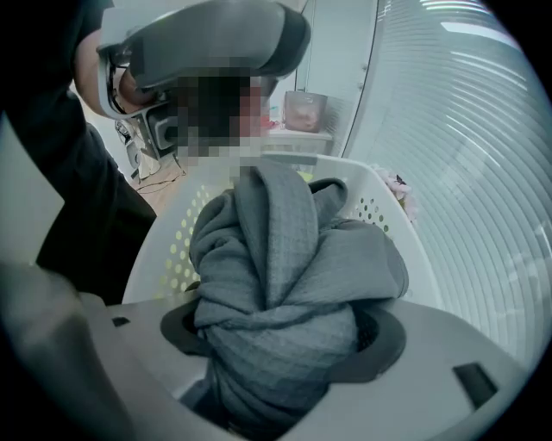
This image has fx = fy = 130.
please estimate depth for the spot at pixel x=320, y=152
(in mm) 830 mm.
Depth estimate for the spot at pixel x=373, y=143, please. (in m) 0.412 m.
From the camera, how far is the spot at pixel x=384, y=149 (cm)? 36.8 cm.
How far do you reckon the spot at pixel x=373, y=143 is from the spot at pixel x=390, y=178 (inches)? 13.1 in.
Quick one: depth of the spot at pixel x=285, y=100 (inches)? 23.8 in.
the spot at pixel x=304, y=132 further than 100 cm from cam No.
